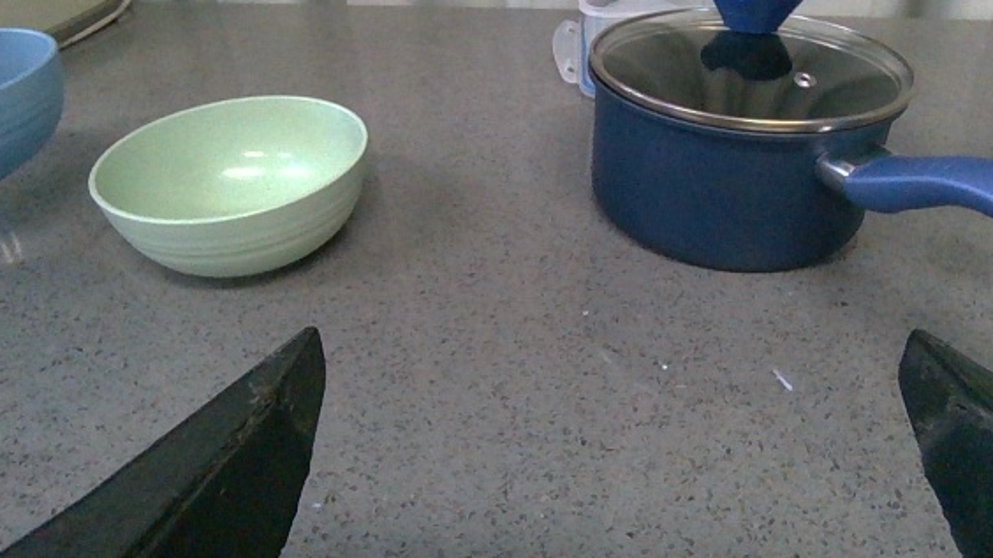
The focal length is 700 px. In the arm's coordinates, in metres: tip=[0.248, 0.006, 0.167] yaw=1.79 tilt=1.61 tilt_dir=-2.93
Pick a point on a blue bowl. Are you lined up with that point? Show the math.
Blue bowl: at (2, 115)
Going straight down, the gripper lands: below the picture
Error right in the picture ≈ -0.289 m
Error up in the picture ≈ 0.260 m
Picture right, in the arm's axes = (cos(yaw), sin(yaw)) = (cos(1.79), sin(1.79)) = (-0.217, 0.976)
Picture up, in the arm's axes = (-sin(yaw), cos(yaw)) = (-0.976, -0.217)
Move = error right × picture right + error up × picture up = -0.289 × (-0.217, 0.976) + 0.260 × (-0.976, -0.217) = (-0.191, -0.338) m
New position = tip + move = (0.248, 0.006) + (-0.191, -0.338) = (0.057, -0.332) m
Length of the move = √((-0.191)² + (-0.338)²) = 0.388 m
Lined up (within 0.02 m)? 0.388 ≥ 0.02, so no
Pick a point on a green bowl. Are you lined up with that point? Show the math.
Green bowl: at (229, 189)
Going straight down, the gripper lands: below the picture
Error right in the picture ≈ -0.197 m
Error up in the picture ≈ 0.292 m
Picture right, in the arm's axes = (cos(yaw), sin(yaw)) = (cos(1.79), sin(1.79)) = (-0.217, 0.976)
Picture up, in the arm's axes = (-sin(yaw), cos(yaw)) = (-0.976, -0.217)
Move = error right × picture right + error up × picture up = -0.197 × (-0.217, 0.976) + 0.292 × (-0.976, -0.217) = (-0.242, -0.256) m
New position = tip + move = (0.248, 0.006) + (-0.242, -0.256) = (0.006, -0.250) m
Length of the move = √((-0.242)² + (-0.256)²) = 0.352 m
Lined up (within 0.02 m)? 0.352 ≥ 0.02, so no
